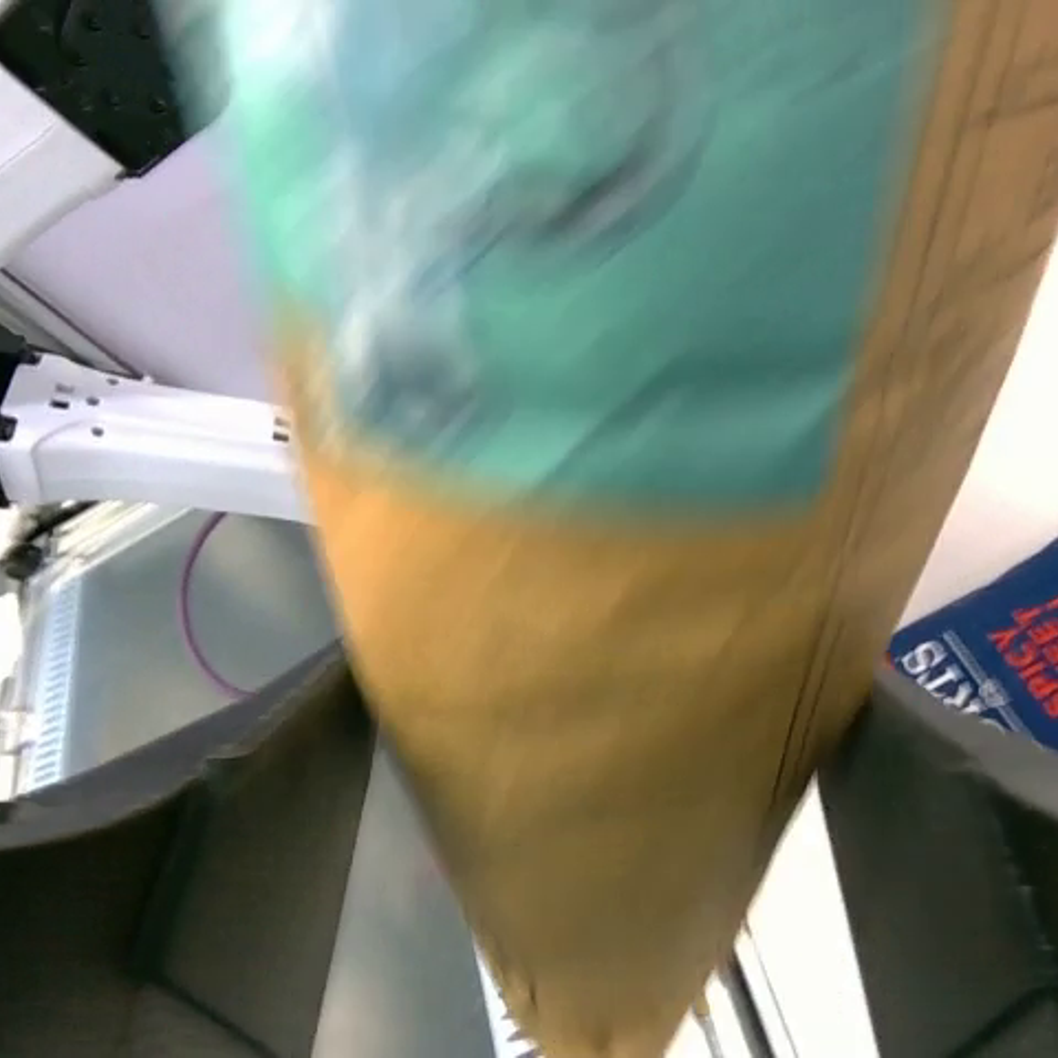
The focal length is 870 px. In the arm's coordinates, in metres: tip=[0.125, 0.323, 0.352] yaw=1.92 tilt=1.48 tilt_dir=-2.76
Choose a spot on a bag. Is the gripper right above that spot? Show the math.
Bag: at (651, 287)
Going straight down, the gripper lands at: (881, 951)
Gap right in the image ≈ 0.041 m (measured in the arm's xy plane; from this camera angle, the point appears left of the landing spot)
Gap up in the image ≈ -0.015 m (measured in the arm's xy plane; from this camera angle, the point appears above the landing spot)
Image right, in the arm's axes = (cos(yaw), sin(yaw)) = (cos(1.92), sin(1.92)) = (-0.342, 0.940)
Image up, in the arm's axes = (-sin(yaw), cos(yaw)) = (-0.940, -0.342)
Move = gap right × image right + gap up × image up = 0.041 × (-0.342, 0.940) + (-0.015) × (-0.940, -0.342) = (0.000, 0.044) m
Target = tip + move = (0.125, 0.323) + (0.000, 0.044) = (0.125, 0.367) m
Length of the move = √(0.000² + 0.044²) = 0.044 m
Lined up (within 0.02 m)? 0.044 ≥ 0.02, so no
